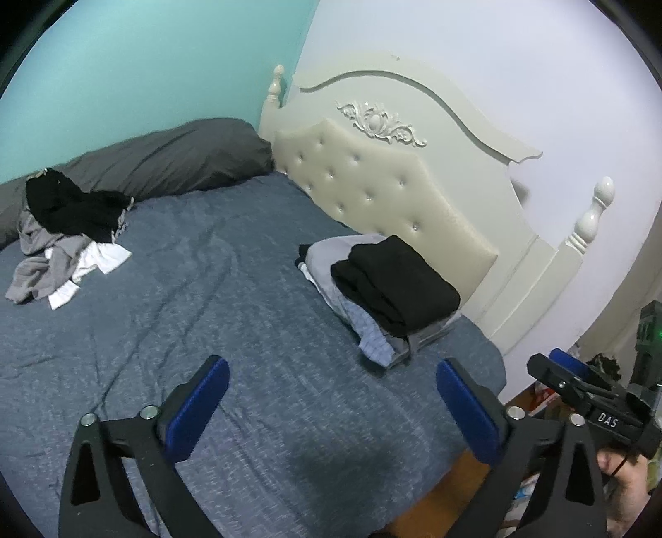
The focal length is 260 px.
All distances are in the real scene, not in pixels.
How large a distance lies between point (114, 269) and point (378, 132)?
89.2cm

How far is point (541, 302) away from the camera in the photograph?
508 millimetres

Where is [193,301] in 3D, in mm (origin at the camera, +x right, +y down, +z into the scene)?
(-317, 41, 533)

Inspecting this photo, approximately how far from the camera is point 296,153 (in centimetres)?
101.3

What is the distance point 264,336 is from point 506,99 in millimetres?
913

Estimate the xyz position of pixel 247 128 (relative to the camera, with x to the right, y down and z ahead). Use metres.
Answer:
(-0.374, -0.694, 0.953)

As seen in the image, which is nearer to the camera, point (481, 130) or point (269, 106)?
point (481, 130)

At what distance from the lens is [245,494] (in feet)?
0.904

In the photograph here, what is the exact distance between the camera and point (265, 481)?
0.300m

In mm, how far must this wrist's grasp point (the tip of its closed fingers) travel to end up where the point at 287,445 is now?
334

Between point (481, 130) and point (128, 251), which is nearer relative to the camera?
point (481, 130)

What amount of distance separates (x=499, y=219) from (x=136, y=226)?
1.089 m

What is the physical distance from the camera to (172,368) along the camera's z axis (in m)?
0.405

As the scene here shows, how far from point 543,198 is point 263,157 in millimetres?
1059

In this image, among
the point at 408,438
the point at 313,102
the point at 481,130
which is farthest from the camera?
the point at 313,102

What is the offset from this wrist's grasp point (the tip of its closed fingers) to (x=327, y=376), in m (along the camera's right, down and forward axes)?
(-0.007, 0.145, 0.349)

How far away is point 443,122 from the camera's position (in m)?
0.565

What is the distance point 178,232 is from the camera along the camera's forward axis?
2.286 ft

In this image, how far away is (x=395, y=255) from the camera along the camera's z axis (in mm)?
538

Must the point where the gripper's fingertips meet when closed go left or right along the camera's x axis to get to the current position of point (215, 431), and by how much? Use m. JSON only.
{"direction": "left", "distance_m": 0.193}

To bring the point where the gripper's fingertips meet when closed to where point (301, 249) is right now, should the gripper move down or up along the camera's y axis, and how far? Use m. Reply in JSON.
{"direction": "up", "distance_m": 0.127}

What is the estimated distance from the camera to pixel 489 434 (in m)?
0.063

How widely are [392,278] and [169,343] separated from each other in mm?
466

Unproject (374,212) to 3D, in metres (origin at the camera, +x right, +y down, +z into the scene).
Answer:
(0.142, -0.236, 0.828)

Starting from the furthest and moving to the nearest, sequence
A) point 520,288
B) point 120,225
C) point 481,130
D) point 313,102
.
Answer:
point 313,102 > point 120,225 > point 520,288 > point 481,130

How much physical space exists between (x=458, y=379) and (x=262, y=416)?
39.4cm

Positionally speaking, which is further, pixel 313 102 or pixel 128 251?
pixel 313 102
